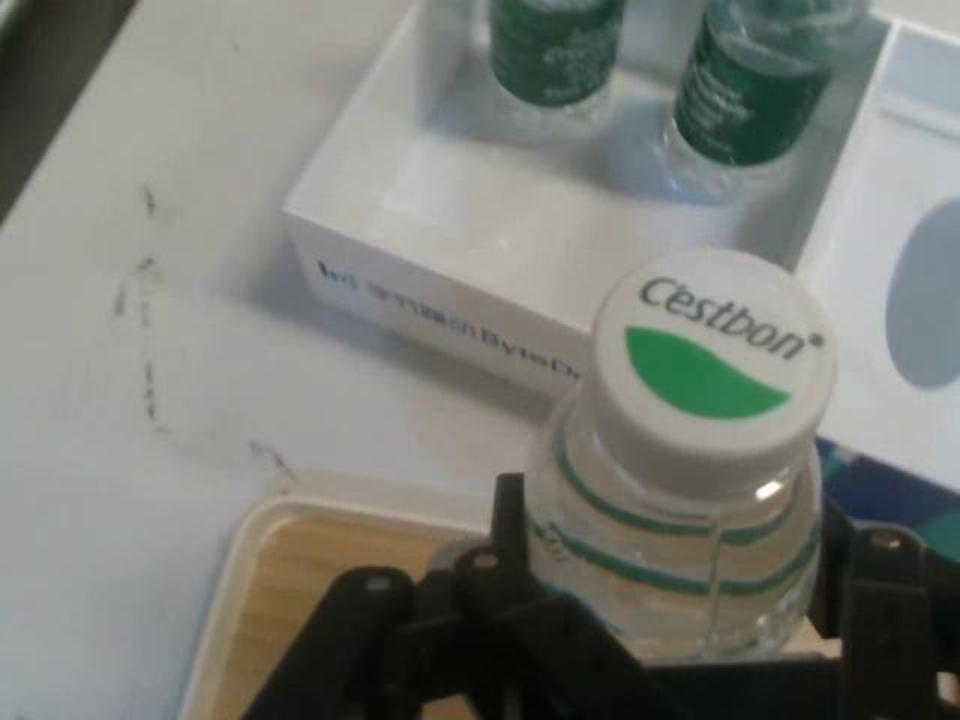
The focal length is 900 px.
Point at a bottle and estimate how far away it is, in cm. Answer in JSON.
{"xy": [765, 59], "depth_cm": 35.9}
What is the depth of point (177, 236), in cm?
43.9
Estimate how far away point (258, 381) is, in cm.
40.9
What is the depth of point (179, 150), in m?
0.459
